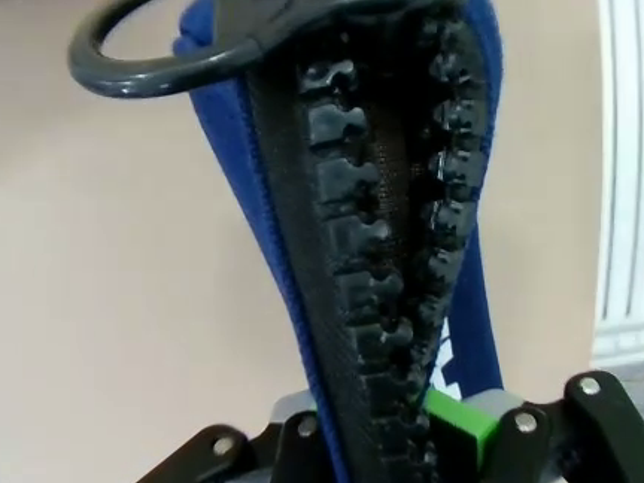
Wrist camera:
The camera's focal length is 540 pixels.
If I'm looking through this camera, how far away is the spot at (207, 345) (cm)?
40.4 centimetres.

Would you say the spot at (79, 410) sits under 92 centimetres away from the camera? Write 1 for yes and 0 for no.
1

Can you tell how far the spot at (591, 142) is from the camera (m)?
0.348 metres.

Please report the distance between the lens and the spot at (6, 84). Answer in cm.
35.3 centimetres.

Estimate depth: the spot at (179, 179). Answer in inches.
14.5 inches.

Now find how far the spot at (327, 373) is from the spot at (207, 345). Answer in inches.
13.3 inches.

